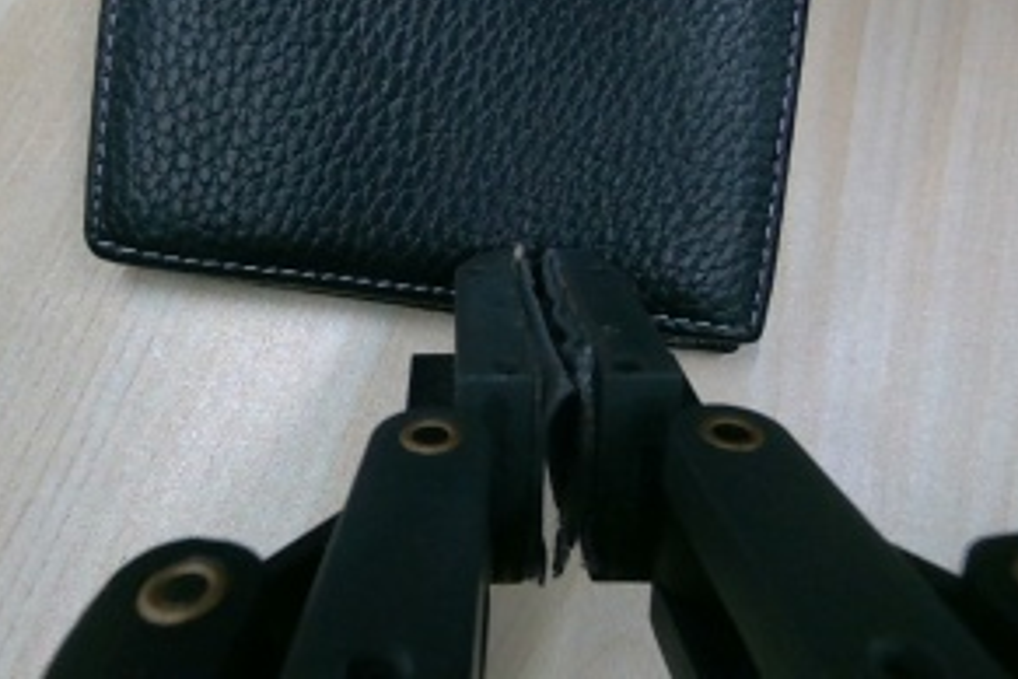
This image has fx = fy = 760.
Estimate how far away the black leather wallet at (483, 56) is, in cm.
11.3
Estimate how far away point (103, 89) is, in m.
0.112
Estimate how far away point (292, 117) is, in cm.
11.2
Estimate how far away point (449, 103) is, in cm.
11.3
